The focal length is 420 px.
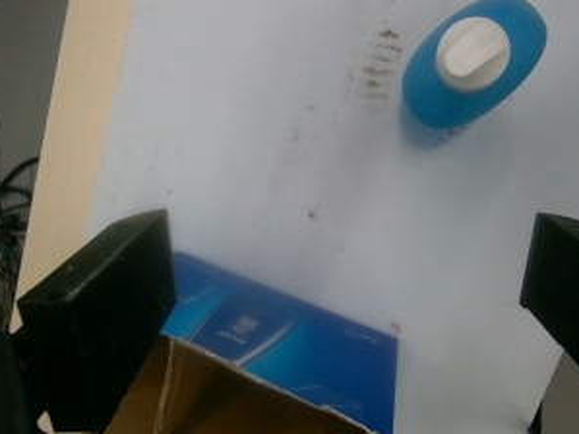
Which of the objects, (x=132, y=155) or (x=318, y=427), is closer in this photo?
(x=318, y=427)

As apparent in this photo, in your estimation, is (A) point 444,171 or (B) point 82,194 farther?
(B) point 82,194

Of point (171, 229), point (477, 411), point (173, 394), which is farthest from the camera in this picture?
point (171, 229)

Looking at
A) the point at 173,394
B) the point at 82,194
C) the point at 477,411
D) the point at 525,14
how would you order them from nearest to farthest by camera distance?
the point at 525,14
the point at 173,394
the point at 477,411
the point at 82,194

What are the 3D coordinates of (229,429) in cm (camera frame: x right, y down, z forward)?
(-5.0, 17.8, 35.3)

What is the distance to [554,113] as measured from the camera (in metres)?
0.348

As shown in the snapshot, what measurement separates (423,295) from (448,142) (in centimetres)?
14.4

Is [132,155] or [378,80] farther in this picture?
[132,155]

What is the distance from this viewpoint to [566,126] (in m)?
0.347

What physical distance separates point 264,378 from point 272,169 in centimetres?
21.1

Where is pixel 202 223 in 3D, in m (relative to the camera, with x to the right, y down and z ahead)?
(-0.091, 0.007, 0.445)

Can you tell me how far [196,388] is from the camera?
1.200 feet

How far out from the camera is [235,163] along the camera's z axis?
0.428 meters

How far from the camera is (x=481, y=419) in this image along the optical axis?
0.390 meters

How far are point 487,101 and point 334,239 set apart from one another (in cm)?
21.7

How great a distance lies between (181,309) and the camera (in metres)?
0.326

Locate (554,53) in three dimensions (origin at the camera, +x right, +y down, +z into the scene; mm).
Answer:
(224, -138, 343)

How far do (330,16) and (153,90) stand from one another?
0.194 metres

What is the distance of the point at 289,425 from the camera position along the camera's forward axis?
382mm

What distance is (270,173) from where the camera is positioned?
41.9 cm

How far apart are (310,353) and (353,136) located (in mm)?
199

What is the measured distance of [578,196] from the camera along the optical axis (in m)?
0.351

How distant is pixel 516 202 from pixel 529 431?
21.9 centimetres
